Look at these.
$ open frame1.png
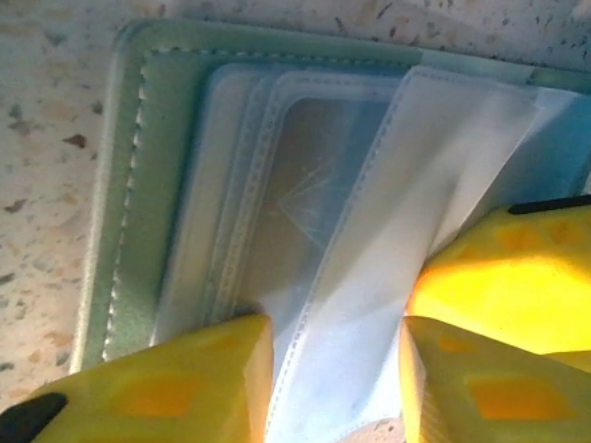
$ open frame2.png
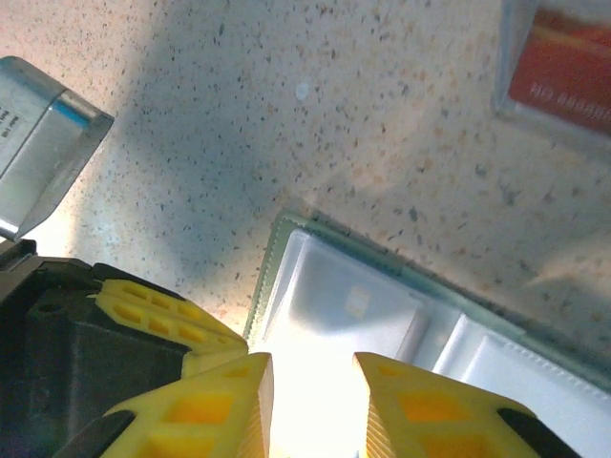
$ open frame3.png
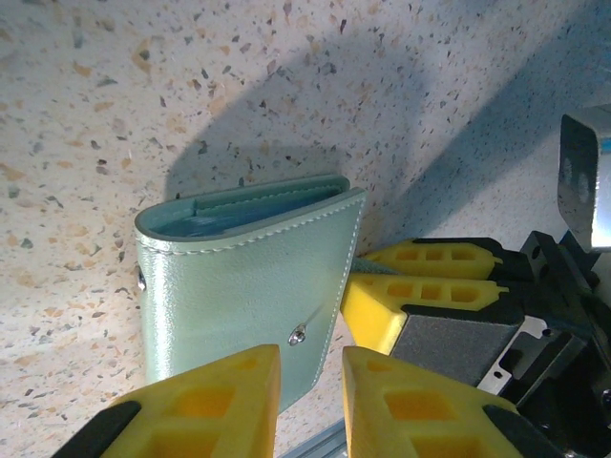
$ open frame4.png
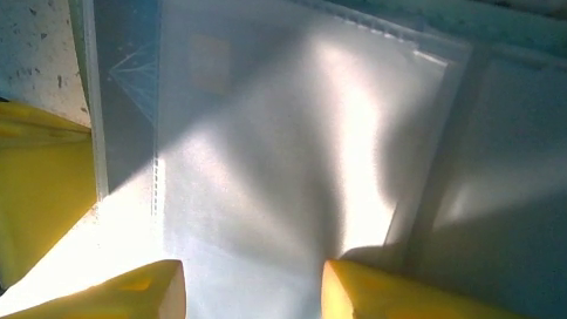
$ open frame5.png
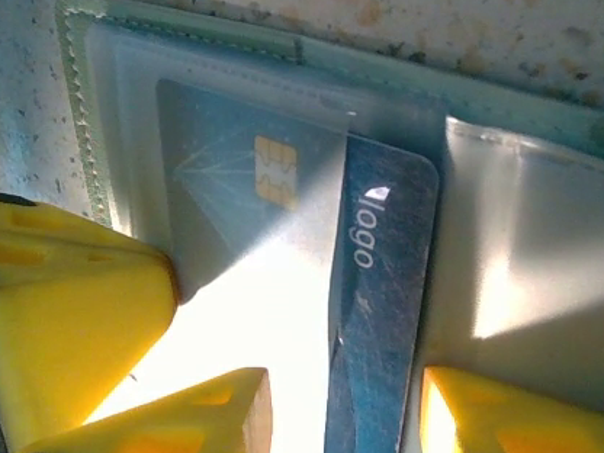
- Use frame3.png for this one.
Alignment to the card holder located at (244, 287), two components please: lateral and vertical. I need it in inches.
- 0.7 inches to the left, then 0.5 inches up
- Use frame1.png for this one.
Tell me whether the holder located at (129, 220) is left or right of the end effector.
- left
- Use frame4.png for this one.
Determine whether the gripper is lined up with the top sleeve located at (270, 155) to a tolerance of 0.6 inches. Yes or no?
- no
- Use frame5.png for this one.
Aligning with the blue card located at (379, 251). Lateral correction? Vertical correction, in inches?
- 0.2 inches to the right, then 1.0 inches up
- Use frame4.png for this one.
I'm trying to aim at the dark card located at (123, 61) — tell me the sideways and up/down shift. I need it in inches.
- 1.1 inches to the left, then 1.5 inches up
